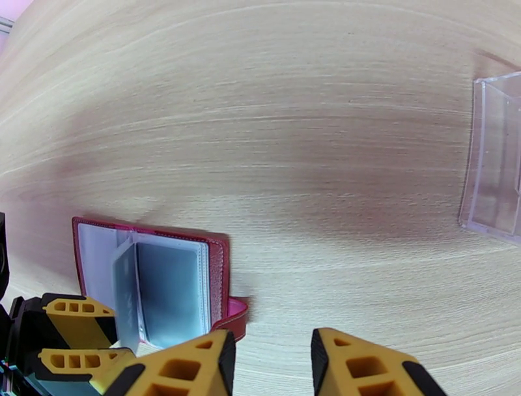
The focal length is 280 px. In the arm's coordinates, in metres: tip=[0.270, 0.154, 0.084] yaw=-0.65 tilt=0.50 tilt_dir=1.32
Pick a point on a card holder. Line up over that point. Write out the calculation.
Card holder: at (171, 292)
Where the gripper would land: (300, 280)
Gap right in the image ≈ -0.089 m
Gap up in the image ≈ -0.014 m
Image right, in the arm's axes = (cos(yaw), sin(yaw)) = (cos(-0.65), sin(-0.65)) = (0.796, -0.605)
Image up, in the arm's axes = (-sin(yaw), cos(yaw)) = (0.605, 0.796)
Move = gap right · image right + gap up · image up = -0.089 · (0.796, -0.605) + (-0.014) · (0.605, 0.796) = (-0.079, 0.043) m
New position = tip + move = (0.270, 0.154) + (-0.079, 0.043) = (0.191, 0.197) m
Length of the move = √((-0.079)² + 0.043²) = 0.090 m
Already lined up (within 0.02 m)? 0.090 ≥ 0.02, so no
